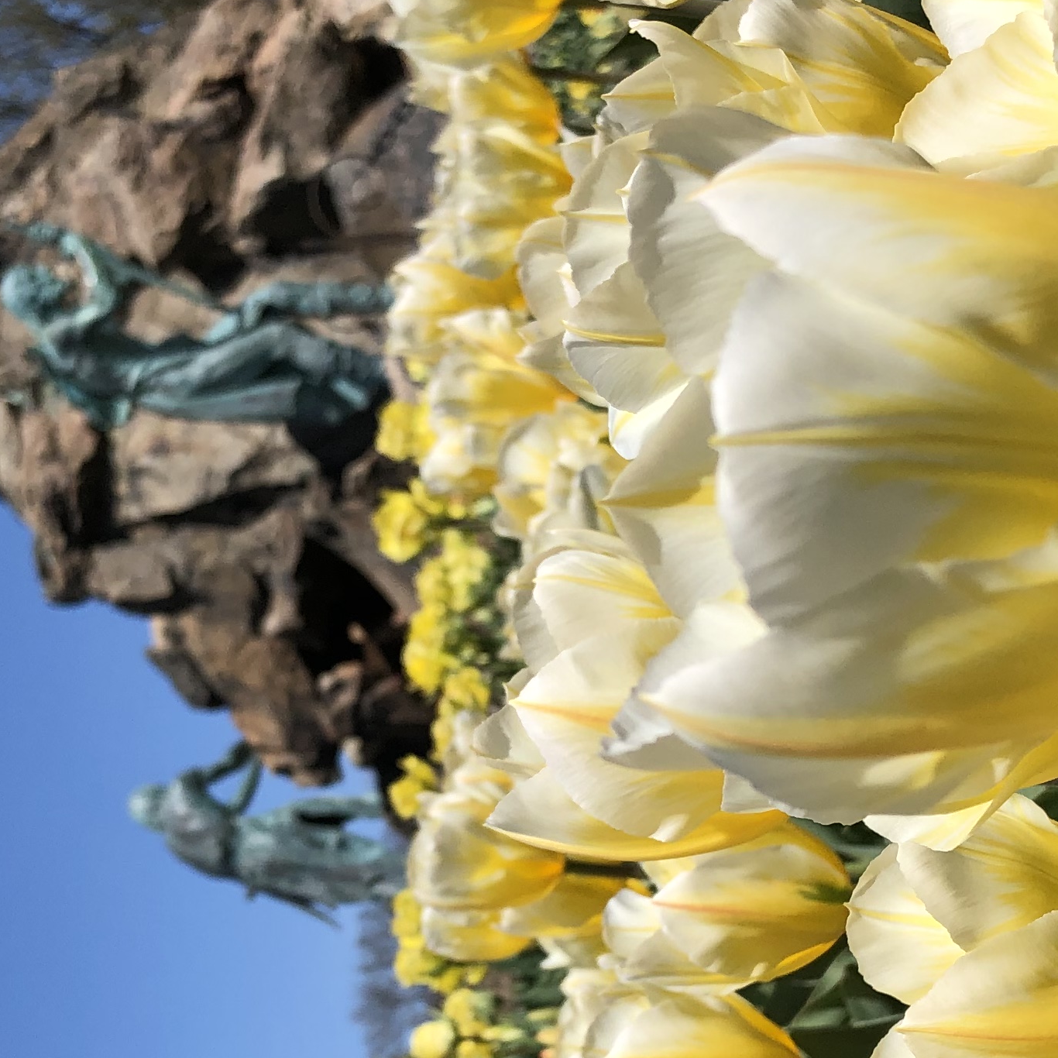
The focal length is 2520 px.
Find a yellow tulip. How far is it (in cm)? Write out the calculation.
Pixel: (976, 481)
Edges: (976, 186), (976, 804)
Size in pixels = 804 - 186 = 618 px
Actual size ≈ 7.2 cm
Distance from the camera = focal length × actual size / size in pixels = 2520 × 7.2 / 618 = 29.4 cm
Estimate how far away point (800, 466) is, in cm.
29.1
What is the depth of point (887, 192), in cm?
29.3
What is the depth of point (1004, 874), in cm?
33.7
